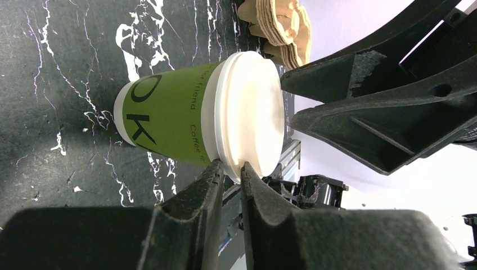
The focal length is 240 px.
Prompt: Would the gripper still be short of the green paper cup after advancing 3 centimeters in the direction it points?
Response: No.

Prompt: How far to the side of the end effector does the white lid at 249,117 lie?
Response: Right: 1.1 centimeters.

Prompt: How far does the camera sit from the white lid at 249,117?
Response: Roughly 14.2 centimeters.

Prompt: You're trying to reach the green paper cup. Move left or right?
Response: Left.

